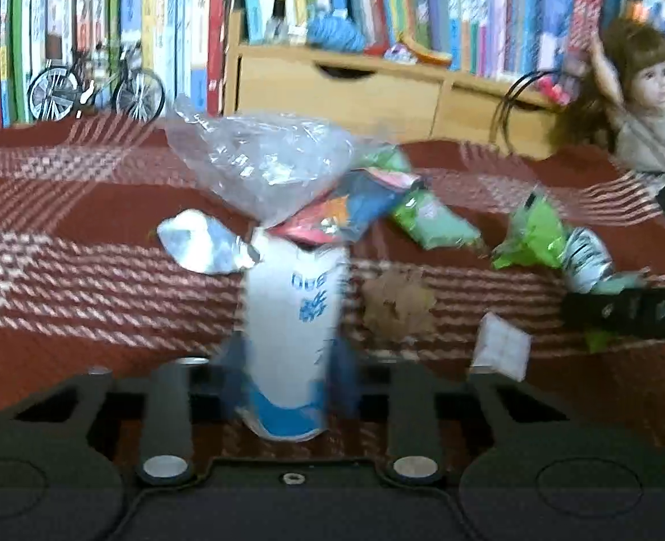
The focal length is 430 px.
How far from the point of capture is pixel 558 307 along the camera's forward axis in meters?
0.238

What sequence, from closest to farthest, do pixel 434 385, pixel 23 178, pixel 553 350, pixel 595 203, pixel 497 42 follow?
pixel 434 385 → pixel 553 350 → pixel 23 178 → pixel 595 203 → pixel 497 42

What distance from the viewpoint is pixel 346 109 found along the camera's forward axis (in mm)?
460

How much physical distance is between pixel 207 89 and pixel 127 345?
1.193ft

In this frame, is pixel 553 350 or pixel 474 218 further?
pixel 474 218

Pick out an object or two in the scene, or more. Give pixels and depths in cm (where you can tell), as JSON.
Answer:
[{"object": "brown dry leaf", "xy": [396, 305], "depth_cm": 20.5}, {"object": "dark red cloth", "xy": [10, 234], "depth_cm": 20.8}, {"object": "clear plastic bag", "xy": [262, 160]}, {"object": "white packet", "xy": [290, 337]}]

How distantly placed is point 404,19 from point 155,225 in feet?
1.373

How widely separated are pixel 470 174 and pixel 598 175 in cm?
18.2

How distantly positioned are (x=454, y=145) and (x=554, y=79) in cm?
20.0

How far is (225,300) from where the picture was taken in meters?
0.203

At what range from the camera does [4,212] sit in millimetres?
225

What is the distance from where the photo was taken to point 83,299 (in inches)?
7.18

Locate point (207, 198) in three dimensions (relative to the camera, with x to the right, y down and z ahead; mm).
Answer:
(-85, -49, 282)

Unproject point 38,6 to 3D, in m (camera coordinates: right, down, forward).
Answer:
(-0.343, -0.310, 0.342)

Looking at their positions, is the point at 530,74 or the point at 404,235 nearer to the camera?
the point at 404,235

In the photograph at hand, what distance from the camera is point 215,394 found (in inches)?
3.45

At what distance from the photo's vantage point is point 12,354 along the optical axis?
146 mm

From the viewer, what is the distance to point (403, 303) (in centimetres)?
20.6
